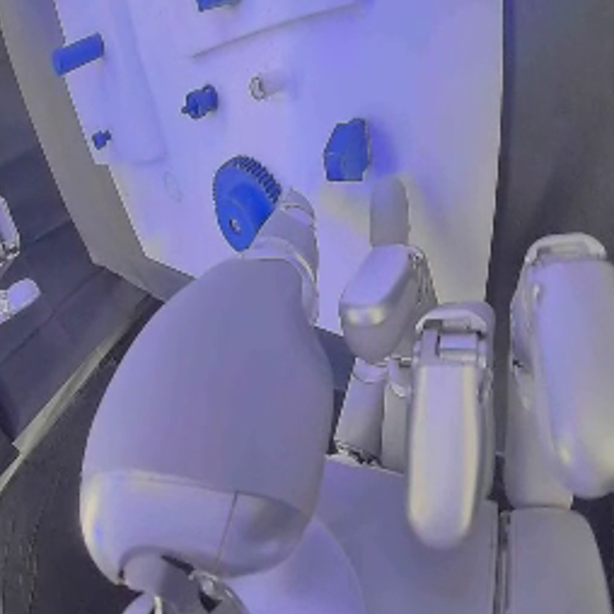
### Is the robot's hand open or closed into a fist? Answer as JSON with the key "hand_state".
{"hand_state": "open"}

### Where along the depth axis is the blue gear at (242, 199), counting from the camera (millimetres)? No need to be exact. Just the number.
190

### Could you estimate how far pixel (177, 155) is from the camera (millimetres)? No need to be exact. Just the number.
234

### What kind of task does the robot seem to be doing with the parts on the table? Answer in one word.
Assembly

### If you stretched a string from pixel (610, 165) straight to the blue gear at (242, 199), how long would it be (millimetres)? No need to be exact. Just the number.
184

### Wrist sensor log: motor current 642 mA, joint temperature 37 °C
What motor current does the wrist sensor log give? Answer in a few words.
642 mA

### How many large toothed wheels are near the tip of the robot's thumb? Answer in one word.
One

